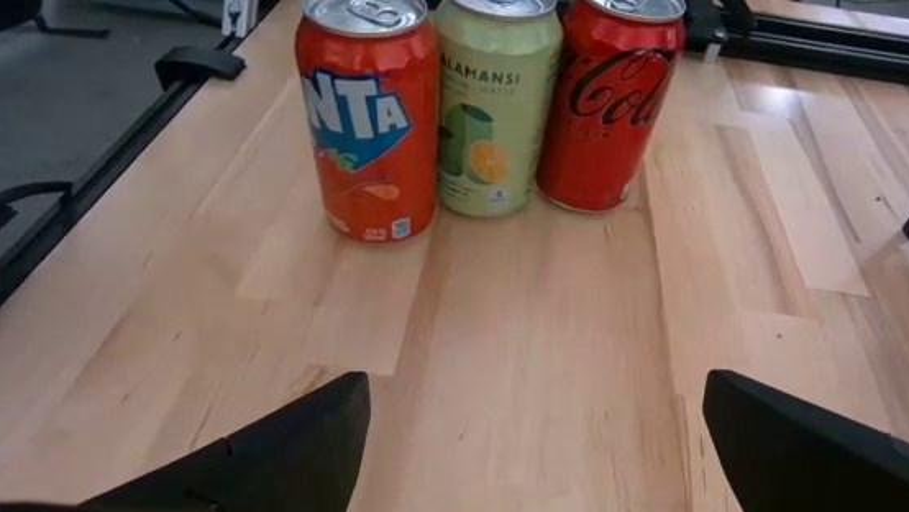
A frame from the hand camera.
If someone said the camera shows the red cola can at (622, 33) on the gripper's right, would you disagree or agree?
Agree

To put the red cola can at (622, 33) dead centre, is aiming the camera a bit more to the right the correct fix?
Yes

